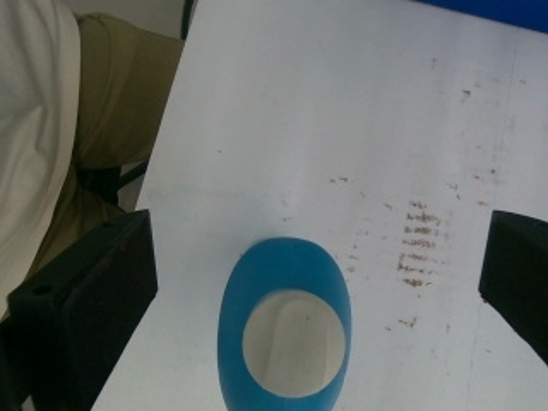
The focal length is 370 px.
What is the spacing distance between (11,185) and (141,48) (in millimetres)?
200

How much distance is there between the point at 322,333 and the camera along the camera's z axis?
0.110 m

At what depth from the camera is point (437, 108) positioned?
0.333m

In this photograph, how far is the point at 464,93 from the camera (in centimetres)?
33.6

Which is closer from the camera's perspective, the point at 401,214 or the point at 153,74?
the point at 401,214

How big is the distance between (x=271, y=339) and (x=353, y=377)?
0.220 meters

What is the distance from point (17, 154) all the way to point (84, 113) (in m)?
0.089

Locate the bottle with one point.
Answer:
(286, 283)

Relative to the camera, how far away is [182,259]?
0.996 feet

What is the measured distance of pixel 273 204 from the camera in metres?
0.313

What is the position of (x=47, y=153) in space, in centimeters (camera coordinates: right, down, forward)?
(-22.1, -5.1, 36.6)

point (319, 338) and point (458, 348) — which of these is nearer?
point (319, 338)

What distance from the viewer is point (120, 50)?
16.34 inches

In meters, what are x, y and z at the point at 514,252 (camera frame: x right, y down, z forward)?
(0.056, 0.011, 0.084)

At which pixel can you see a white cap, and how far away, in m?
[293,339], 0.109 m

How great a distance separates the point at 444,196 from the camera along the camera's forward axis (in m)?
0.322

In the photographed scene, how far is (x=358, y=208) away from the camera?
0.317m

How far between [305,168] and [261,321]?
0.216 m

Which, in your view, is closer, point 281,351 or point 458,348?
point 281,351
